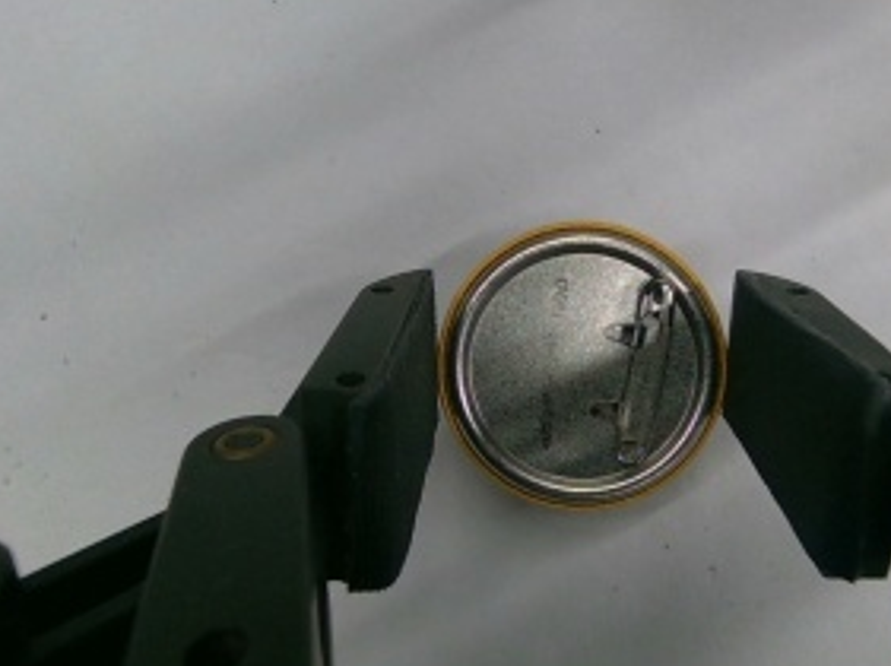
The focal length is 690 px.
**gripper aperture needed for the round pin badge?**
4.2 cm.

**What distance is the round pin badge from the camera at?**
10.4 cm.

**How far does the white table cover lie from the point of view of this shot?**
12.6 cm.

